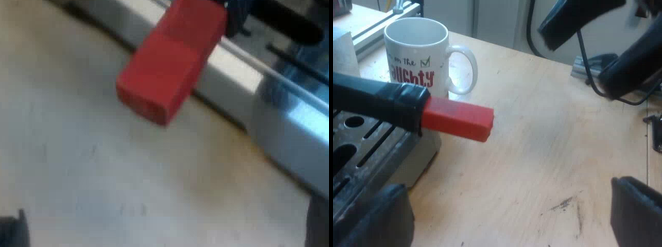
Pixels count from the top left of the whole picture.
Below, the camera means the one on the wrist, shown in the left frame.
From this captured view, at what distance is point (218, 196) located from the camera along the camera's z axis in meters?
0.315

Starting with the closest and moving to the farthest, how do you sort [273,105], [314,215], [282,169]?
[314,215] → [273,105] → [282,169]

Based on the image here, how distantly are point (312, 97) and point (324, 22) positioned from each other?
54 millimetres

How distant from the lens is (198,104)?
1.149 ft

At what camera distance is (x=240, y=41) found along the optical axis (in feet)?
1.002

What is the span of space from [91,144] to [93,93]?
0.132ft

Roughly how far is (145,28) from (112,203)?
0.113m

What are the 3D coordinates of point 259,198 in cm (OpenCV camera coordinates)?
(5.8, 4.6, 31.4)

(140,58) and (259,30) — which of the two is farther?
(259,30)

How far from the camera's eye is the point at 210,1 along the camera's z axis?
0.632 feet

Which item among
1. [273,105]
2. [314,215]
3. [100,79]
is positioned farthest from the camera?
[100,79]

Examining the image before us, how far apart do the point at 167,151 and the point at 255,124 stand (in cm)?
6.1

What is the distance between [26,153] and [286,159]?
0.165 metres

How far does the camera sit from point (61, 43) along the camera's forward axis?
38.2 cm

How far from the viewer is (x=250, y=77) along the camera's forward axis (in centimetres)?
29.5

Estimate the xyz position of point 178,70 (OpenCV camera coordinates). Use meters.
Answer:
(0.005, -0.018, 0.179)

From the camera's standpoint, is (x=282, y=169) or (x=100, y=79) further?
(x=100, y=79)

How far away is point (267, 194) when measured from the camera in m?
0.315

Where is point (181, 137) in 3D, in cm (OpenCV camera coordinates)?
(1.1, 0.9, 33.8)

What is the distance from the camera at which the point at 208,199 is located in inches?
12.38

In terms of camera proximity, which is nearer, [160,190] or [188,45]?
[188,45]

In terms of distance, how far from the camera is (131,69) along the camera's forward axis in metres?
0.180

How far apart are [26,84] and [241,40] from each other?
0.156m
